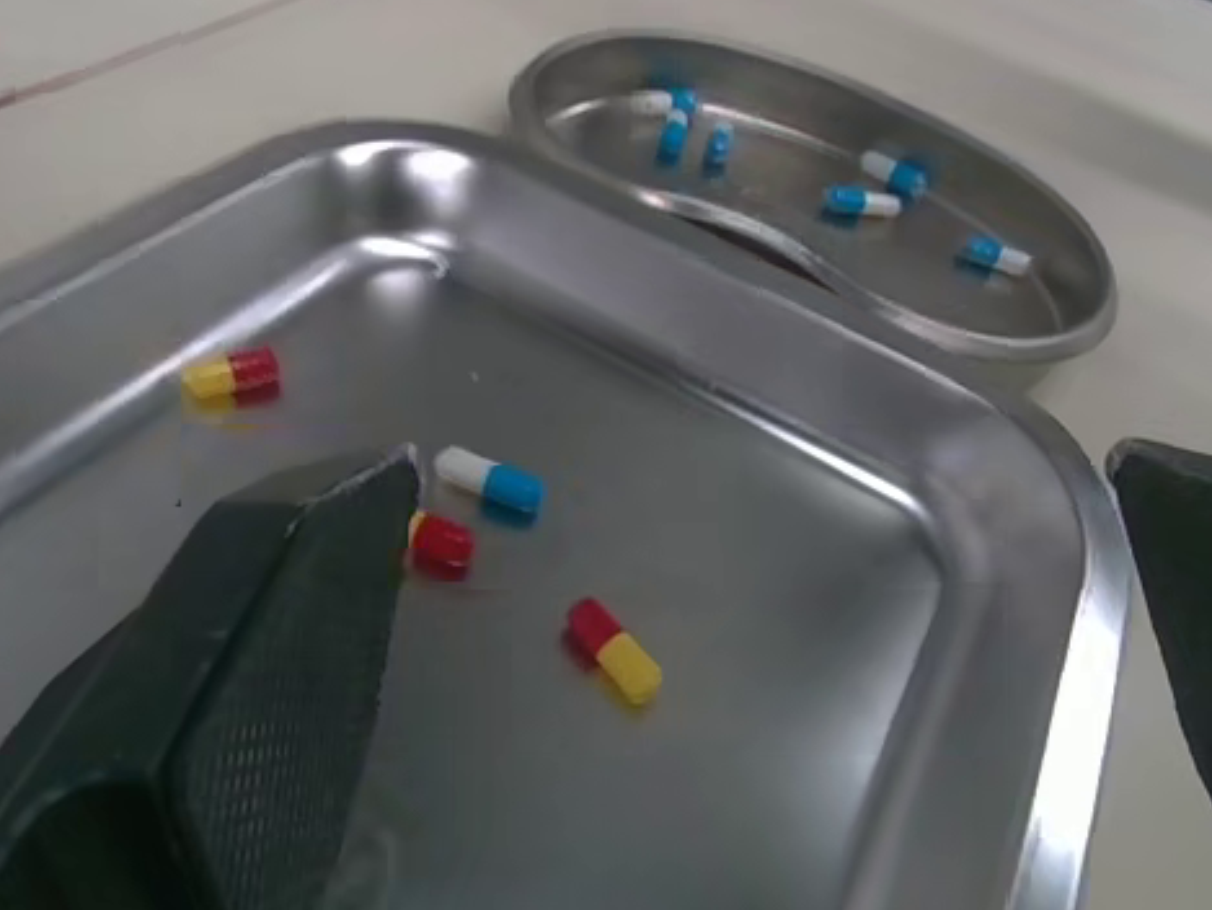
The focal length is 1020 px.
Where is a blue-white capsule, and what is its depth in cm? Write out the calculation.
Pixel: (903, 177)
Edge pixels: (861, 157), (926, 189)
Apparent size = sqrt((926 - 861)^2 + (189 - 157)^2) = 72 px
Actual size ≈ 2.4 cm
Depth = focal length * actual size / apparent size = 1020 * 2.4 / 72 = 34.0 cm
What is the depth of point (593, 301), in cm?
25.0
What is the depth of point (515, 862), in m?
0.154
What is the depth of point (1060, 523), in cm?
20.3
